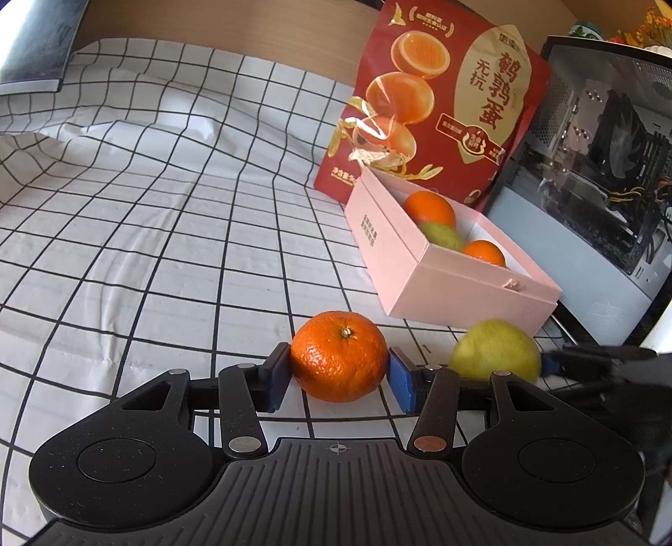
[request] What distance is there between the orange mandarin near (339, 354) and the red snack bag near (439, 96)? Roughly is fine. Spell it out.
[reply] Fourteen inches
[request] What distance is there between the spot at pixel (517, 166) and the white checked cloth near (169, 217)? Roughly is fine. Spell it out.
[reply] Twenty-one inches
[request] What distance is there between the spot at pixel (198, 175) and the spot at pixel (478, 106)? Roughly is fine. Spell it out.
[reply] Fifteen inches
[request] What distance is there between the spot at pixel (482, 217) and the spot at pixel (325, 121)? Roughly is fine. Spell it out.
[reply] Eleven inches
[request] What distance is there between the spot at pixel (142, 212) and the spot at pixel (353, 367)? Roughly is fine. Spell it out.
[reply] Nine inches
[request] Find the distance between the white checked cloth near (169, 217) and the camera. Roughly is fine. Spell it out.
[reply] Ten inches
